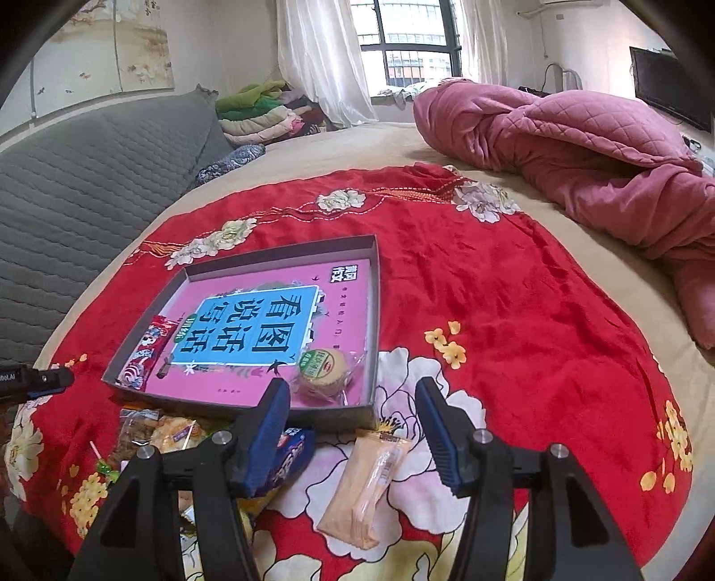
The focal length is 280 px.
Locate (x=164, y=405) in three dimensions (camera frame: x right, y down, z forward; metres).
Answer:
(-0.165, 0.080, 0.186)

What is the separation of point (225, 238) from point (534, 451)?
20.99 inches

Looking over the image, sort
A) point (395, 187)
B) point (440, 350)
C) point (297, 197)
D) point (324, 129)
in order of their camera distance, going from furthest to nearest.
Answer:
point (324, 129), point (297, 197), point (395, 187), point (440, 350)

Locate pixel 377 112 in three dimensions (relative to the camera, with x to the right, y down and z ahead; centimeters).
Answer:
(22.9, -199.3, 219.3)

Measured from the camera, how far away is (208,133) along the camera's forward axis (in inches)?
46.62

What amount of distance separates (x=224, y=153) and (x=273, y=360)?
67.29 inches

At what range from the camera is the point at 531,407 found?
161 millimetres

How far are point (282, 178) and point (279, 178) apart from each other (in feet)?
0.038

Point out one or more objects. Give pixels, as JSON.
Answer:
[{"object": "window", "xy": [409, 43]}]

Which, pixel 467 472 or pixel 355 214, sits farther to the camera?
pixel 355 214

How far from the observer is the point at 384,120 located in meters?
2.226

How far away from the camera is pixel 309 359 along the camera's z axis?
0.196 m

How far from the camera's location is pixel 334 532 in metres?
0.121

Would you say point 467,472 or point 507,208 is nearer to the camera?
point 467,472

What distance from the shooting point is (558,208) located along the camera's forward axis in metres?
0.422

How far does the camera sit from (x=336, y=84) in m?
1.870

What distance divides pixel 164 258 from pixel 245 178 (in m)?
0.514

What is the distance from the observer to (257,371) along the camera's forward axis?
8.94 inches
